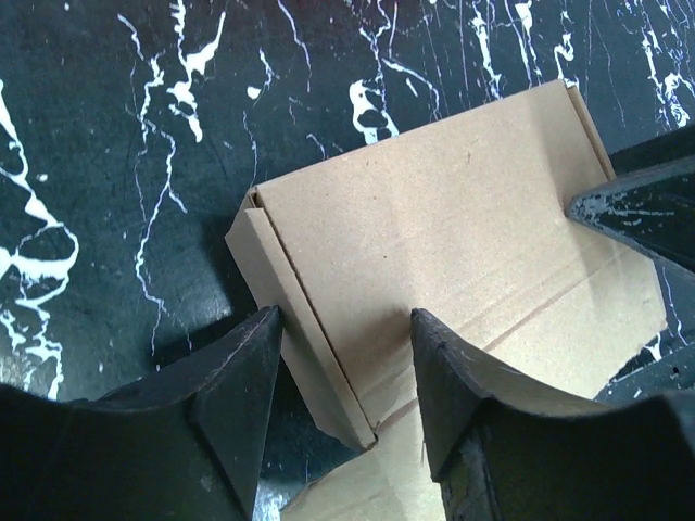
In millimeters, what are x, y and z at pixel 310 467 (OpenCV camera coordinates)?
(-17, 86, 179)

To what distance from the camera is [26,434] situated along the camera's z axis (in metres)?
0.038

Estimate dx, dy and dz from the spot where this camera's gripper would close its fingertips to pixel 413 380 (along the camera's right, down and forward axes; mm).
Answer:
(25, 22, 1)

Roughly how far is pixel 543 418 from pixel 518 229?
14.3 centimetres

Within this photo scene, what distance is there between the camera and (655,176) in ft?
0.542

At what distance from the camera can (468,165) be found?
17.3 cm

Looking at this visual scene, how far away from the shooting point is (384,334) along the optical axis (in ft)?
0.483

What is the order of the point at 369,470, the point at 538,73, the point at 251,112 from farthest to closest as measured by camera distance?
the point at 538,73, the point at 251,112, the point at 369,470

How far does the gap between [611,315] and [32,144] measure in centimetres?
25.5

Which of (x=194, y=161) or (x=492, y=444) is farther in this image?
(x=194, y=161)

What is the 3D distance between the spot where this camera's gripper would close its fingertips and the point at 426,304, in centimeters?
3.1

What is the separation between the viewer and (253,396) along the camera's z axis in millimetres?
110

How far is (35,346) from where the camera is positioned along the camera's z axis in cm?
14.4

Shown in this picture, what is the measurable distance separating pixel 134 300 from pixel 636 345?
0.753 ft

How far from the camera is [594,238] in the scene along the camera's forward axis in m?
0.201

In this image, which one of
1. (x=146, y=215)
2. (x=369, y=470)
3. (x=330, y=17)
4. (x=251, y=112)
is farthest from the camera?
(x=330, y=17)

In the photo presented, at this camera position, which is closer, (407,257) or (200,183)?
(407,257)

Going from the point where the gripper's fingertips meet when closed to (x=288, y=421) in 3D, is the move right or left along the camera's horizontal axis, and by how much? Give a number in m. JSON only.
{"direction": "left", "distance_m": 0.024}

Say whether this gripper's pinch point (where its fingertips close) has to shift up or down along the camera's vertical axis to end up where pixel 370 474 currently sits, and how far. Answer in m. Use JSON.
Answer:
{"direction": "down", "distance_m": 0.052}

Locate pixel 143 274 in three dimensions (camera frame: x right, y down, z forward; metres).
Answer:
(-0.079, 0.004, 0.163)

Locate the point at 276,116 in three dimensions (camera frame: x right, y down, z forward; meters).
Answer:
(-0.034, -0.069, 0.196)

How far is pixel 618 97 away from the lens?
1.057 ft

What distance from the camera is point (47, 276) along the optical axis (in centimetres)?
14.9

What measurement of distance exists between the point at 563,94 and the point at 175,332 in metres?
0.208

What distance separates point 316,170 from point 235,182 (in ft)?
0.183

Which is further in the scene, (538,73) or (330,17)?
(538,73)

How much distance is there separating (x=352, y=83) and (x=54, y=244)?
15.3 centimetres
